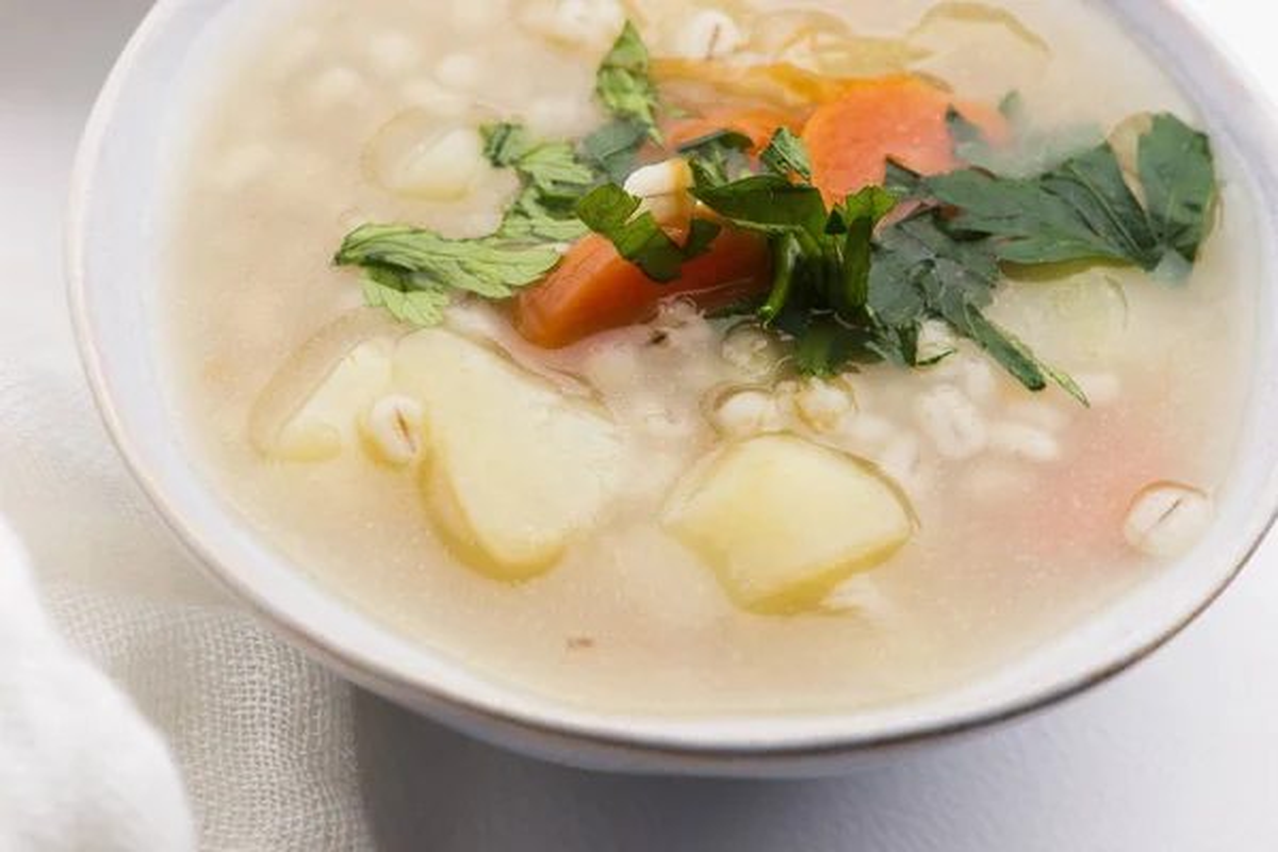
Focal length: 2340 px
Query: How wide is the potato chunk seen at 505,454 where the fingers would close on it?
Result: 1.9 centimetres, roughly.
Query: Give me the longest visible dimension of the carrot slice seen at 629,290.
Result: Best guess, 2.7 centimetres.
Query: Need depth of the potato chunk seen at 505,454 from the camera.
Result: It's 23.1 centimetres away.
